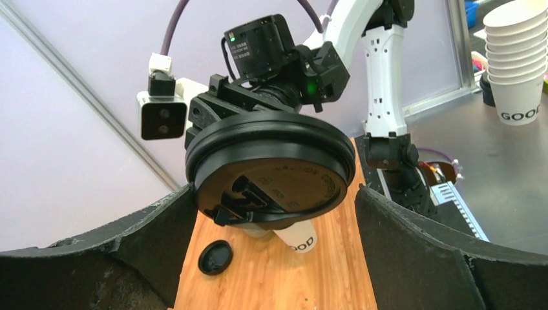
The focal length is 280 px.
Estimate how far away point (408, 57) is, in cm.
74.0
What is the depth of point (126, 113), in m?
0.914
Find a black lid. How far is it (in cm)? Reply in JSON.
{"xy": [216, 256], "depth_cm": 70.4}
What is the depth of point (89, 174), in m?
0.809
